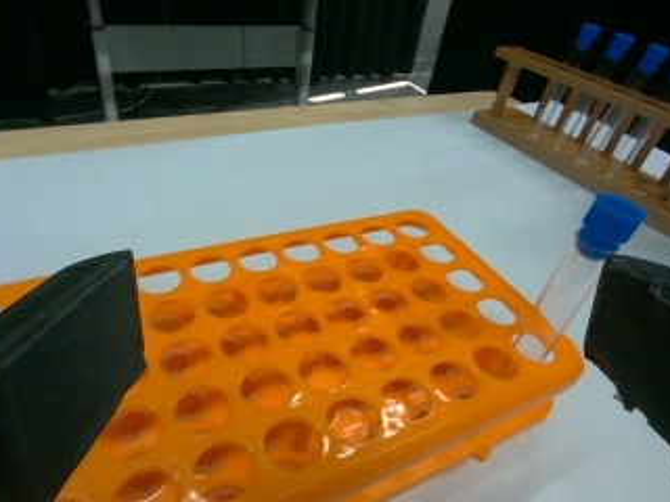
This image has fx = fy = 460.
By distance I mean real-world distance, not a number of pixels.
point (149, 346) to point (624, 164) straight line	48 cm.
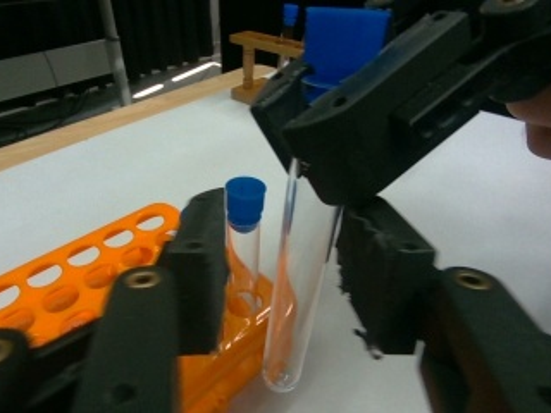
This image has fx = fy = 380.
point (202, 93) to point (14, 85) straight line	132 cm.
